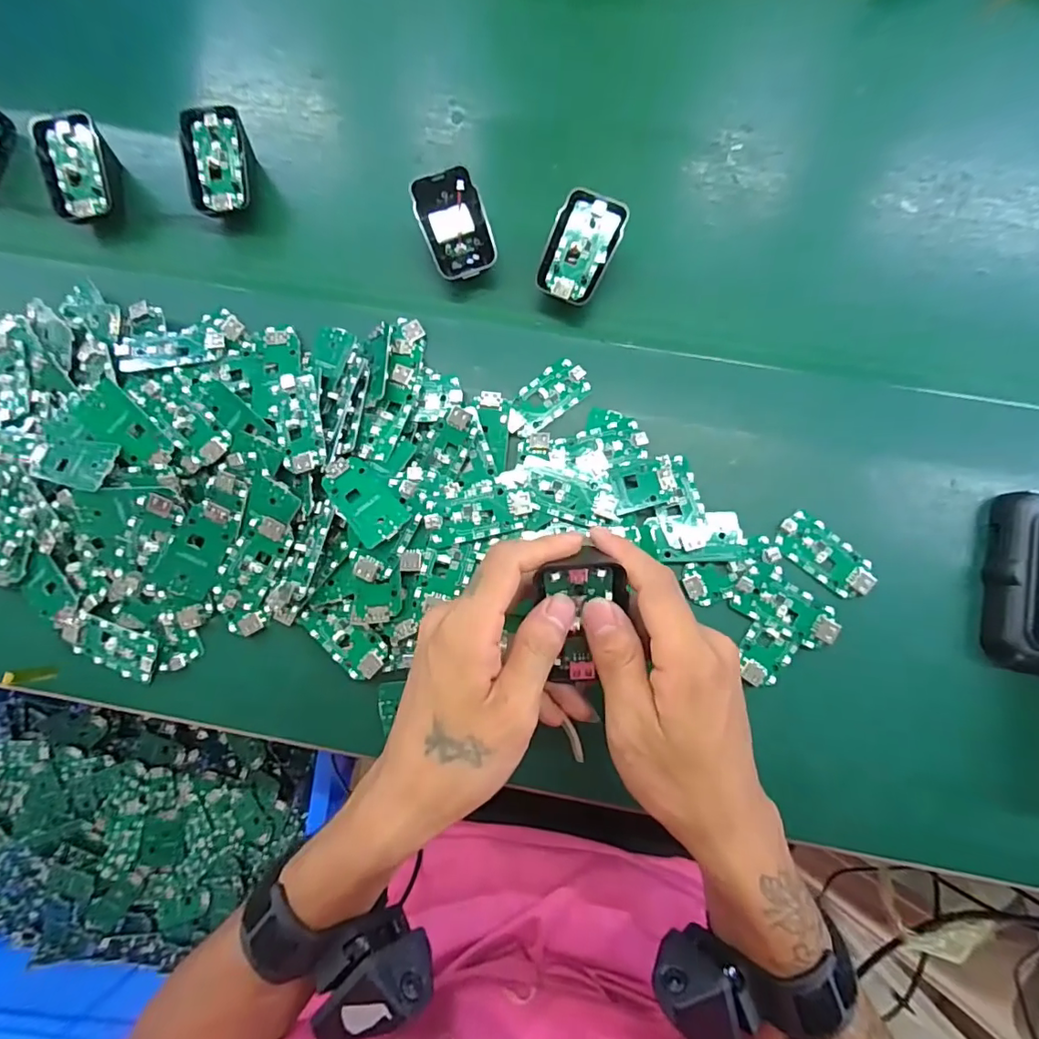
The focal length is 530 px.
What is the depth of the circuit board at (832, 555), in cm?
34.0
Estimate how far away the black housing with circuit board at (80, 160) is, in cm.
39.1
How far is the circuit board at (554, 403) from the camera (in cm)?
35.9
